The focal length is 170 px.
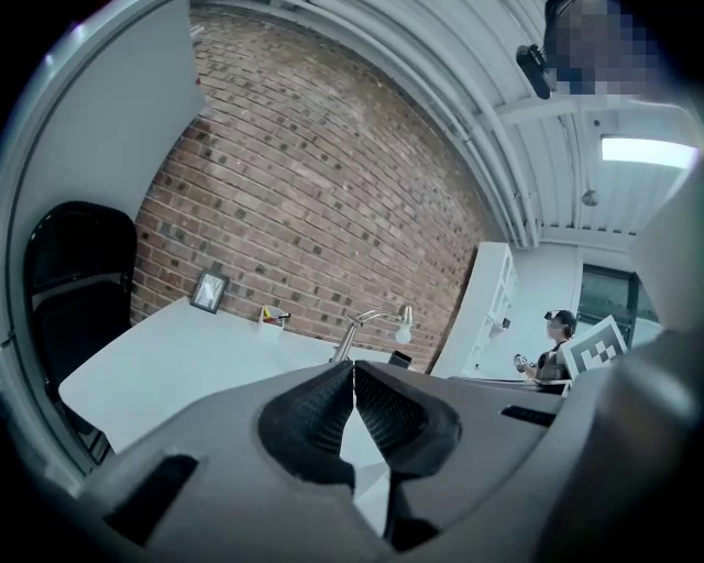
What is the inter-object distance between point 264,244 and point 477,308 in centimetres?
155.9

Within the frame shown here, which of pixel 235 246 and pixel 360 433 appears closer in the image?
pixel 360 433

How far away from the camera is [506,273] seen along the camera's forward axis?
1221mm

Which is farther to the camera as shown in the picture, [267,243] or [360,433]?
[267,243]

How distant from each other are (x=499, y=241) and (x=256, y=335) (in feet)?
9.015

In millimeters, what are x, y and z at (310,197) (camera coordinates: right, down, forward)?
(-185, -377, 685)

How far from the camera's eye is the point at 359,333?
0.936 metres

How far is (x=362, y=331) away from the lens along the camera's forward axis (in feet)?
3.089

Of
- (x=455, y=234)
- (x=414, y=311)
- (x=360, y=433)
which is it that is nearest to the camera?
(x=360, y=433)

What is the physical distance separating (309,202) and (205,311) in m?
0.625

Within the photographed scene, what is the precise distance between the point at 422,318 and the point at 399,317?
0.815 m

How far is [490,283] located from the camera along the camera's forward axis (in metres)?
1.164

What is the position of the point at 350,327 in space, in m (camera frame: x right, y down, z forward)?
(-0.004, 0.110, 0.391)

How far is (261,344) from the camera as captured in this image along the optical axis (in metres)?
0.525

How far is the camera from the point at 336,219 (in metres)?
0.758

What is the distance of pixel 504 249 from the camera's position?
1.133 m

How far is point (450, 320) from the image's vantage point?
1397 millimetres

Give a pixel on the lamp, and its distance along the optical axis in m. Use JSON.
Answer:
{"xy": [405, 331], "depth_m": 0.497}
